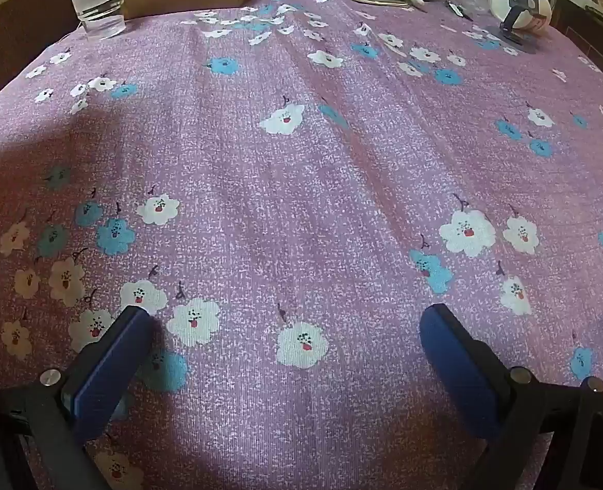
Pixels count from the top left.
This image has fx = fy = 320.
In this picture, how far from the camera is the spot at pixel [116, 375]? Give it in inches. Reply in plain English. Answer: The range from the camera to the spot at pixel [116, 375] is 3.1in.
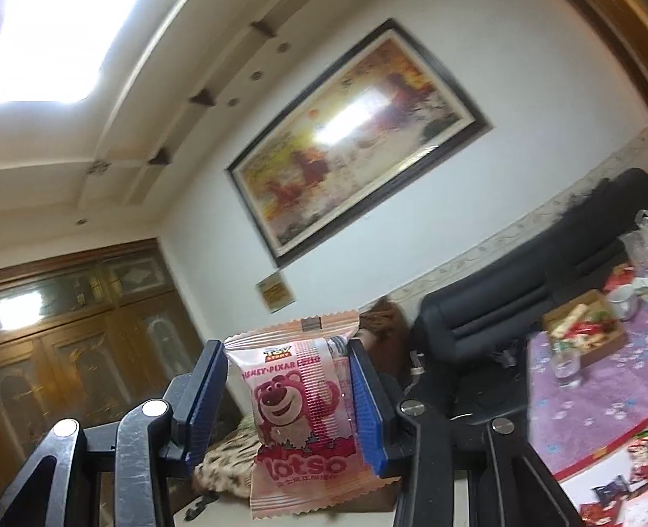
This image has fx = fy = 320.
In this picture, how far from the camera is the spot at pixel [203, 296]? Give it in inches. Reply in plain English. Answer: The range from the camera to the spot at pixel [203, 296] is 122.8in.
